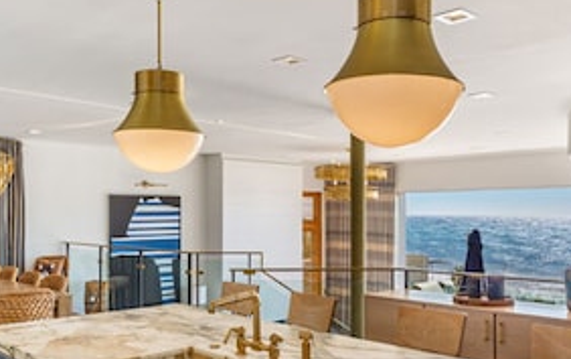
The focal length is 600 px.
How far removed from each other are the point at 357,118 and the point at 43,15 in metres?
2.50

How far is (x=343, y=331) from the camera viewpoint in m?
5.76

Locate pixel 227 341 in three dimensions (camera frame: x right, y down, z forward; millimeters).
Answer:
(-243, 692, 2494)

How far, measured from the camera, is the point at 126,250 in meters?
9.54

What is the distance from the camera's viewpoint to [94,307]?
7.93m

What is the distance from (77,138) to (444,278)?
5.46 m

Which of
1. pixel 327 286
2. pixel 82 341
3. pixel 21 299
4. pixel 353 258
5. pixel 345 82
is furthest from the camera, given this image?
pixel 327 286

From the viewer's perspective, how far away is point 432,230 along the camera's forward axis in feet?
34.1

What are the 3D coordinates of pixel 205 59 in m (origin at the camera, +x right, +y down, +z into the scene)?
(-0.56, -0.82, 4.51)

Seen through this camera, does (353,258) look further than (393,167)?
No

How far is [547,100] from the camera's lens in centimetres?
562

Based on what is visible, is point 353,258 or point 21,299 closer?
point 21,299

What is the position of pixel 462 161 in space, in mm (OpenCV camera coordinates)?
(2891, -250, 9866)

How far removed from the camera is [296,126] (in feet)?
24.0

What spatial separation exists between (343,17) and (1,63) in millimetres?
2616

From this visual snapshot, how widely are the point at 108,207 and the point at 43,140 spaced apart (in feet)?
4.49

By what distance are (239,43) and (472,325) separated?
8.02 ft

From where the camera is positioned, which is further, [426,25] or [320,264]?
[320,264]

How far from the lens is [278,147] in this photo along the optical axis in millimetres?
9097

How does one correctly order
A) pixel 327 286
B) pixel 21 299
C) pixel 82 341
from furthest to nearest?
pixel 327 286 → pixel 21 299 → pixel 82 341

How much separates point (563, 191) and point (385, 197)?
3097mm

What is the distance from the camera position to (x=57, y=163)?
29.7ft

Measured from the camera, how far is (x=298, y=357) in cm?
226
